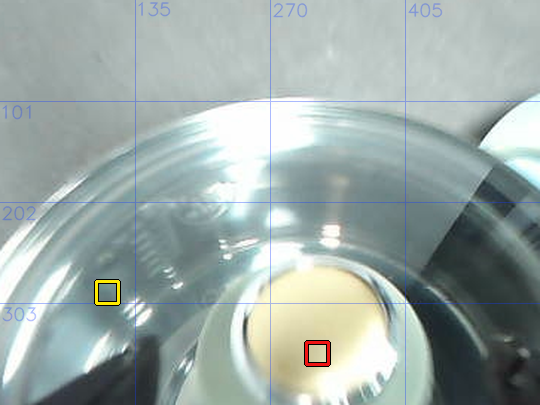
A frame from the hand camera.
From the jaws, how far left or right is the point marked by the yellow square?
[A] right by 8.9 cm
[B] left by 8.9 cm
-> B
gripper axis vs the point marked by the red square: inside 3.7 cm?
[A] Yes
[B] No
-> A
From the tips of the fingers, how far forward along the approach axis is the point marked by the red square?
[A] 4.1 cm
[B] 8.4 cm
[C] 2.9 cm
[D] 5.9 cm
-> A
